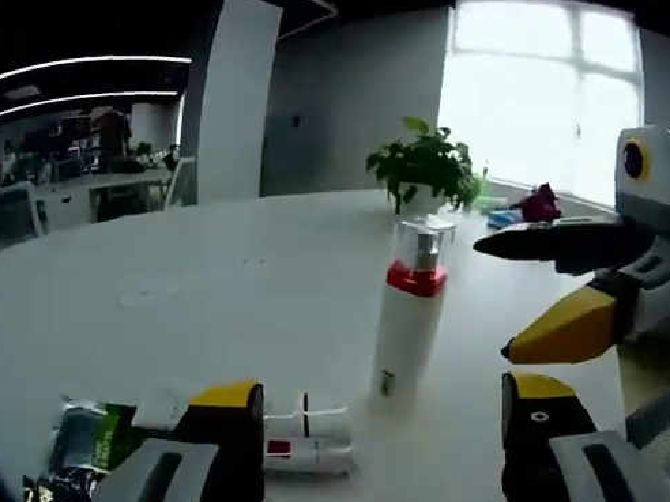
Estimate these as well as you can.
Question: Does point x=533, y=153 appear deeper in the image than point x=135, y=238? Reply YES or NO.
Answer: YES

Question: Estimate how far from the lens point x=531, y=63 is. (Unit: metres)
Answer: 1.55 m

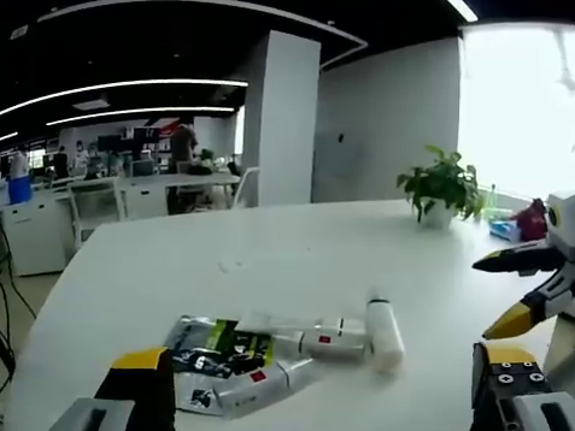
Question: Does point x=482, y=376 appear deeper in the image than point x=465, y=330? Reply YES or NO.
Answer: NO

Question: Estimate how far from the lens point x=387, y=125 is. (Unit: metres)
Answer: 2.79 m

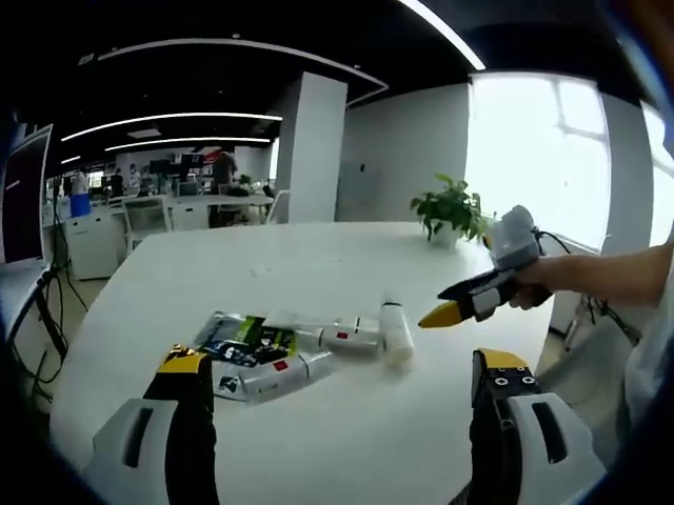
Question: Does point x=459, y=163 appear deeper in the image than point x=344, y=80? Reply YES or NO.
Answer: NO

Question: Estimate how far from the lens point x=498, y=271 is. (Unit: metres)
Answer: 0.23 m

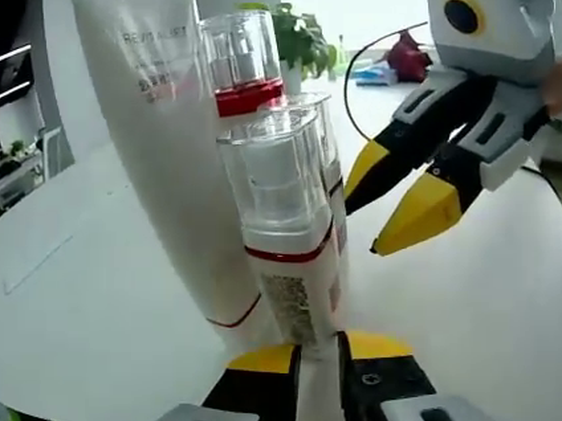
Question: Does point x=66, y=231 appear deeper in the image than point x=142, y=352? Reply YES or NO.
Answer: YES

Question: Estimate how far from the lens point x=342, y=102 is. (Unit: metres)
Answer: 0.67 m

